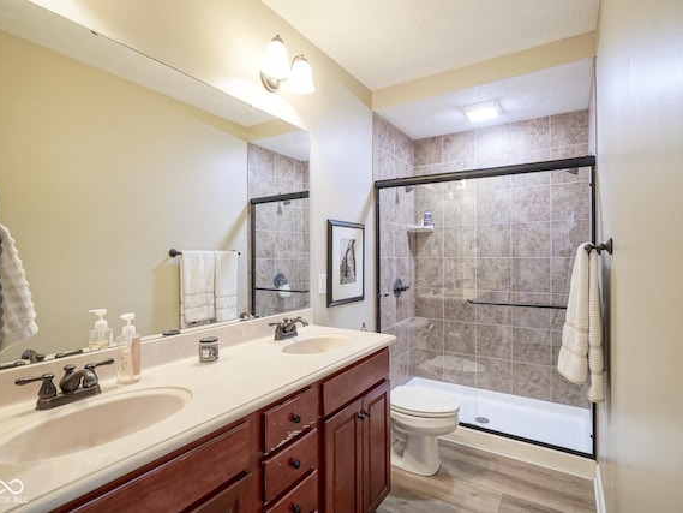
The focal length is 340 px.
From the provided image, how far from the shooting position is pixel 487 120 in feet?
9.50

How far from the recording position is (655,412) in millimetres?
687

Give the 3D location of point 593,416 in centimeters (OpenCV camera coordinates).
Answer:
(159, 101, 210)

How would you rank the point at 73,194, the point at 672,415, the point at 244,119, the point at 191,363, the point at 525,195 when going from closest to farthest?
the point at 672,415 → the point at 73,194 → the point at 191,363 → the point at 244,119 → the point at 525,195

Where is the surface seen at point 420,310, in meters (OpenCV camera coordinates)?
(0.77, 0.52, 3.28)

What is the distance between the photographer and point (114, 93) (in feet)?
4.21

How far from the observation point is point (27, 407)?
1012 millimetres

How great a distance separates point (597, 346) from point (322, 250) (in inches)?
59.5

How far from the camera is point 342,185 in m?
2.40

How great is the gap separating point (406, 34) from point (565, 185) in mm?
1709

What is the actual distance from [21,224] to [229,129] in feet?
3.03

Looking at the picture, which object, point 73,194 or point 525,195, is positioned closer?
point 73,194

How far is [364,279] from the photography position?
264 cm

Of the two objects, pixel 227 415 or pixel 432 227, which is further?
pixel 432 227

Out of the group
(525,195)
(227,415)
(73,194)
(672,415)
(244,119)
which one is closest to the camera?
(672,415)

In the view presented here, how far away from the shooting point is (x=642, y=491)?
79 centimetres

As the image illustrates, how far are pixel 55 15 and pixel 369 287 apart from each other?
86.3 inches

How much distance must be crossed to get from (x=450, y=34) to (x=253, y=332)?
81.2 inches

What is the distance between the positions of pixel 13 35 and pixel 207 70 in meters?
0.65

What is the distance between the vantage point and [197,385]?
1.15 meters

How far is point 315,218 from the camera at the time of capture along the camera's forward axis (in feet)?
7.08

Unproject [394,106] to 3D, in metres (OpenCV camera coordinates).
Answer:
(0.42, -1.18, 2.69)

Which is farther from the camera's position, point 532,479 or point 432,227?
point 432,227
